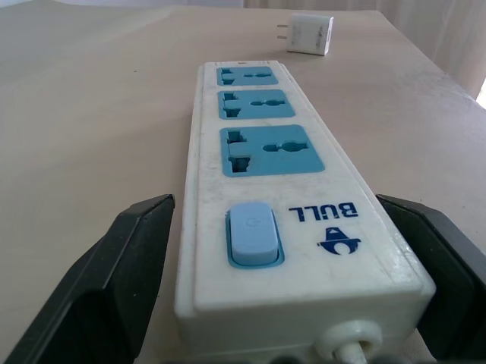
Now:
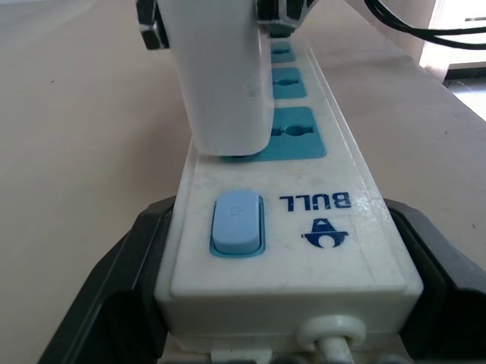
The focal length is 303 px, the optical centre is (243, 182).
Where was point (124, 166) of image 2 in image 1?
hidden
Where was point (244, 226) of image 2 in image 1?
moved
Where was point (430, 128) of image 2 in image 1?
out of view
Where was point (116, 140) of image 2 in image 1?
hidden
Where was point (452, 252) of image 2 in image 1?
on the gripper
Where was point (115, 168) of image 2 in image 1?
hidden
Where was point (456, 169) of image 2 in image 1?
out of view
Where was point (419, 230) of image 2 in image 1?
on the gripper
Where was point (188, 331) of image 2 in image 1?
on the gripper
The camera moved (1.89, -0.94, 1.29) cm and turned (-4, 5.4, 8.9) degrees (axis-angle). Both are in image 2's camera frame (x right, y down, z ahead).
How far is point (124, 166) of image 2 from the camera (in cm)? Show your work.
Match in image 1: hidden, so can't triangulate
Depth by eye ≈ 15.1 cm
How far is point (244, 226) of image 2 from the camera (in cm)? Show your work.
Match in image 1: it moved, so can't triangulate
Depth by eye ≈ 6.8 cm
